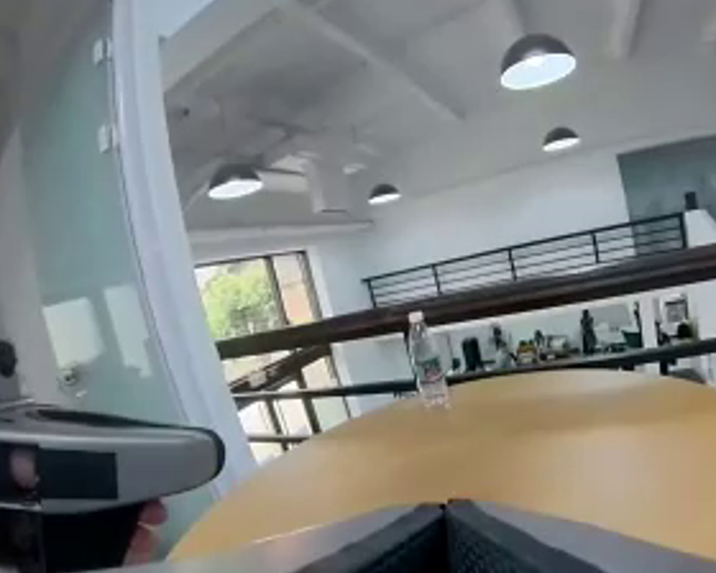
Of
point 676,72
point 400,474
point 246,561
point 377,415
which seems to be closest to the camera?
point 246,561

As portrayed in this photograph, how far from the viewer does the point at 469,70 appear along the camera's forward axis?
14.914ft

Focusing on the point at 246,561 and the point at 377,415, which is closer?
the point at 246,561

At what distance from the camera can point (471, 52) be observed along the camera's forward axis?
416.1cm

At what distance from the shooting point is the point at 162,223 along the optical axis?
4.105ft

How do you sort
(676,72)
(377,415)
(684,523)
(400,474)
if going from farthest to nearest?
1. (676,72)
2. (377,415)
3. (400,474)
4. (684,523)

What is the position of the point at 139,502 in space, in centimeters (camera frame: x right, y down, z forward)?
(-9.6, 8.8, 14.7)

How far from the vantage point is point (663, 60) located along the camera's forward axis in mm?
4067

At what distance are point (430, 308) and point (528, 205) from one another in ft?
17.635

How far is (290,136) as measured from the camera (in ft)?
16.432

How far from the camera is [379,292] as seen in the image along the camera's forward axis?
6948mm

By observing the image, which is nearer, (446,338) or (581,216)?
(581,216)

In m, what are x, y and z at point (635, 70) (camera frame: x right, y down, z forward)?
(3.872, -3.291, 4.312)

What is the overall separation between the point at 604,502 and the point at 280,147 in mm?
5242

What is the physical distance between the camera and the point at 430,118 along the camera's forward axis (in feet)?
18.642

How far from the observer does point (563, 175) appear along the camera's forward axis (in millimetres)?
5243

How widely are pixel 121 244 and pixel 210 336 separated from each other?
419 millimetres

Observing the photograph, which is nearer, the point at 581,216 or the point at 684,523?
the point at 684,523

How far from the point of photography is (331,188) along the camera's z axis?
446.4cm

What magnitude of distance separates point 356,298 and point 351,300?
0.347 feet

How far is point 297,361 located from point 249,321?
971 millimetres

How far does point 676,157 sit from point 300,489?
21.439ft

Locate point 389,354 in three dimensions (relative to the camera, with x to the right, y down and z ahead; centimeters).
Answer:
(50.2, 110.8, 628.4)
